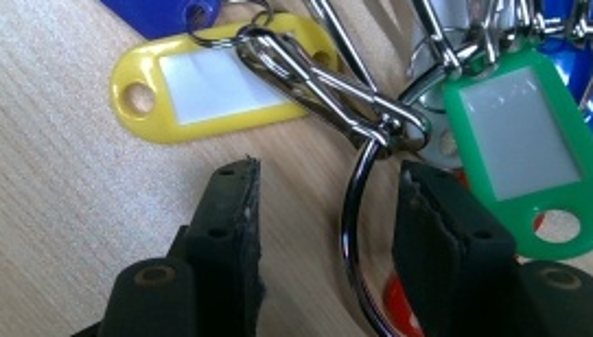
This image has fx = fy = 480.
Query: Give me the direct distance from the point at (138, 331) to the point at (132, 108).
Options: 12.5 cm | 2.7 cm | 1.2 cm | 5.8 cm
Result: 5.8 cm
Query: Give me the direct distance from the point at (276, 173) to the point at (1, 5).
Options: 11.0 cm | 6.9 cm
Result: 6.9 cm
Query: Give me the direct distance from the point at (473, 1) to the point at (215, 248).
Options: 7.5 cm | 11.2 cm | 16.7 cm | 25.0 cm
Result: 7.5 cm
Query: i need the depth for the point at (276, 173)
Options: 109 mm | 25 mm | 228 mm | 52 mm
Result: 109 mm
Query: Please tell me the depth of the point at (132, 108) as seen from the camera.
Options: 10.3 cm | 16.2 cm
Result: 10.3 cm
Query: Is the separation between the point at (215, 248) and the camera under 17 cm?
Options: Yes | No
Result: Yes
